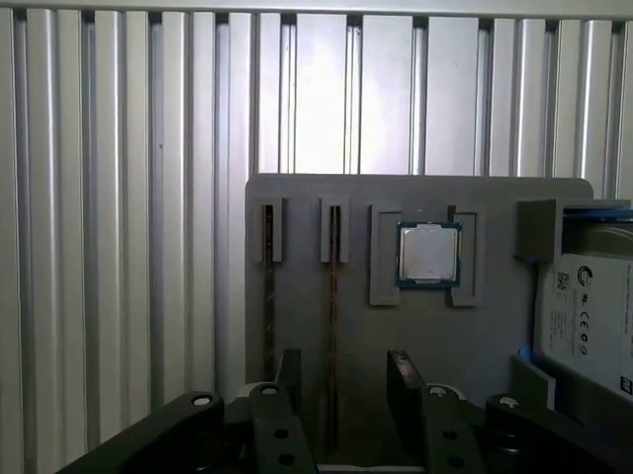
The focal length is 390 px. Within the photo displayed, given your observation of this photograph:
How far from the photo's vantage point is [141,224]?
0.772 ft

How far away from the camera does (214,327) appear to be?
239 millimetres

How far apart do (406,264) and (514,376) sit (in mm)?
95

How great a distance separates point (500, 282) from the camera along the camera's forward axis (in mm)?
229

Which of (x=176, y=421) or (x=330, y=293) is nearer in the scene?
(x=176, y=421)

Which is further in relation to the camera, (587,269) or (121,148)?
(121,148)

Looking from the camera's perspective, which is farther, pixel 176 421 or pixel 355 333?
pixel 355 333

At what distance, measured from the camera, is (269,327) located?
229 millimetres

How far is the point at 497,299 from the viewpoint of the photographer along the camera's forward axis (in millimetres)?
230

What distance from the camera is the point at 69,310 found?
0.238 meters

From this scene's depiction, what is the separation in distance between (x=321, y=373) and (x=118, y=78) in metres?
0.215

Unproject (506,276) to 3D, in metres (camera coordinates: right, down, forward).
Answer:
(0.112, 0.021, 0.229)

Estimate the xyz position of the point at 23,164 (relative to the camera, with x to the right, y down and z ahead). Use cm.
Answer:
(-17.9, -4.7, 23.5)

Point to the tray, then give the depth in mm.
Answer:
[474, 336], 232 mm

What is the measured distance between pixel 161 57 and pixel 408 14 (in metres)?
0.150

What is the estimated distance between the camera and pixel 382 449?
0.771ft

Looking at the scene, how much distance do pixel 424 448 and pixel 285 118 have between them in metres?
0.195

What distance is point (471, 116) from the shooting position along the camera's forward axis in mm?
232
